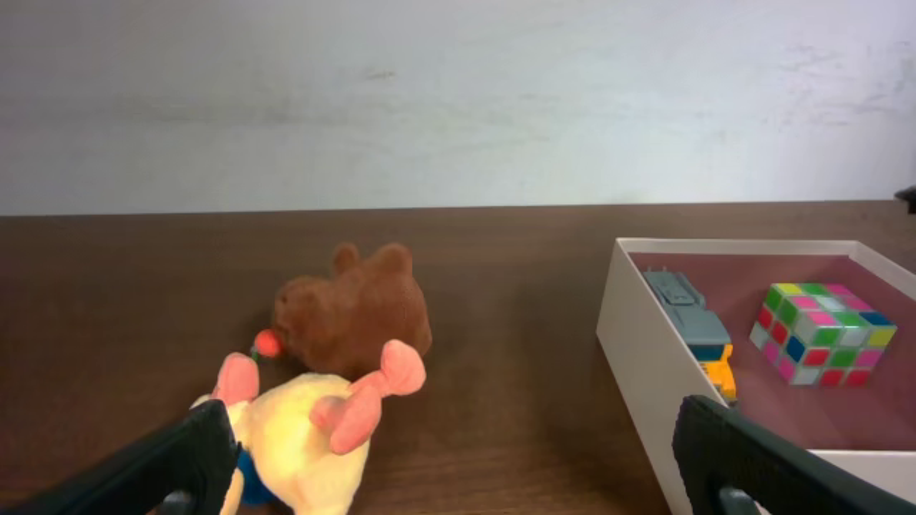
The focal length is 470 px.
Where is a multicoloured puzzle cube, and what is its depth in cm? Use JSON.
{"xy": [822, 335], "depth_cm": 32.2}
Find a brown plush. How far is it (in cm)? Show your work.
Position in the image: (358, 309)
Edge pixels: (278, 339), (418, 285)
Size in pixels = √((418 - 278)² + (339 - 285)²) = 150 px
Actual size ≈ 11.2 cm
Distance from the camera = focal length × actual size / size in pixels = 470 × 11.2 / 150 = 35.1 cm
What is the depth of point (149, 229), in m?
0.553
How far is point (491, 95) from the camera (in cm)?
56.5
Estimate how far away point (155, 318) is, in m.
0.405
